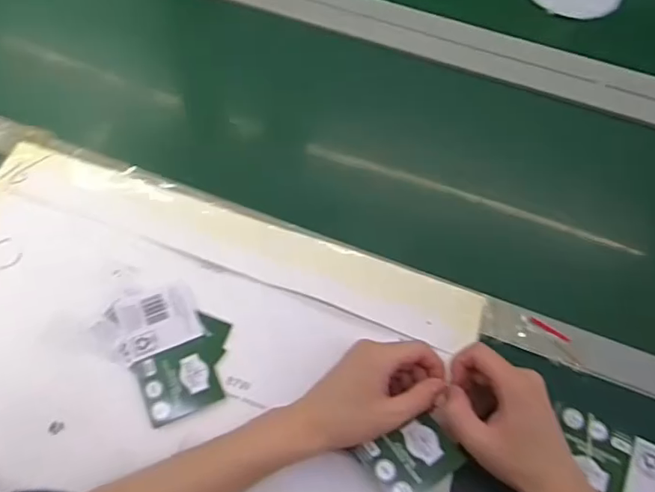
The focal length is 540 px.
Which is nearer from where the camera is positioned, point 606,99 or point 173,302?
point 173,302

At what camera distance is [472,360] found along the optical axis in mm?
467

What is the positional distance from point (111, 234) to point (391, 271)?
0.296 metres

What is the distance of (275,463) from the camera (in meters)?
0.464

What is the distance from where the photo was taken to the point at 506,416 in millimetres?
444

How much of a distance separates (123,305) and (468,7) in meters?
0.756

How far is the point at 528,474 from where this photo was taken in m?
0.435

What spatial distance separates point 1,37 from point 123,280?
0.636 m

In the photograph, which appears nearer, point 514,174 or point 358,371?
point 358,371

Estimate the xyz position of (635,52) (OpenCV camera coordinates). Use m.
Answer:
(0.667, -0.427, 1.253)

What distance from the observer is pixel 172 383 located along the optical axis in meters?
0.494

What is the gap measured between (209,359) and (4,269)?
0.238m

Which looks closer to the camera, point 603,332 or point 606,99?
point 606,99

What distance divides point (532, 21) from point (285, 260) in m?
0.569

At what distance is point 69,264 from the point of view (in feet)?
1.773

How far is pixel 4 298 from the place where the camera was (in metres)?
0.518

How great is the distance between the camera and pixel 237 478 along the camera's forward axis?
462mm

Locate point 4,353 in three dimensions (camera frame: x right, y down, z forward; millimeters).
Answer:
(-310, 103, 491)

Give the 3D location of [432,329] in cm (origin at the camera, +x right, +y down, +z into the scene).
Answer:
(10.2, 8.3, 55.8)

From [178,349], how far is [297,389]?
0.391 feet

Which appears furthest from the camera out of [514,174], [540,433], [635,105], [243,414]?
[514,174]

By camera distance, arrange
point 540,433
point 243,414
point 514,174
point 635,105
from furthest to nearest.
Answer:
point 514,174 → point 635,105 → point 243,414 → point 540,433

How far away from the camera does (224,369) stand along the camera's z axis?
51.0 centimetres
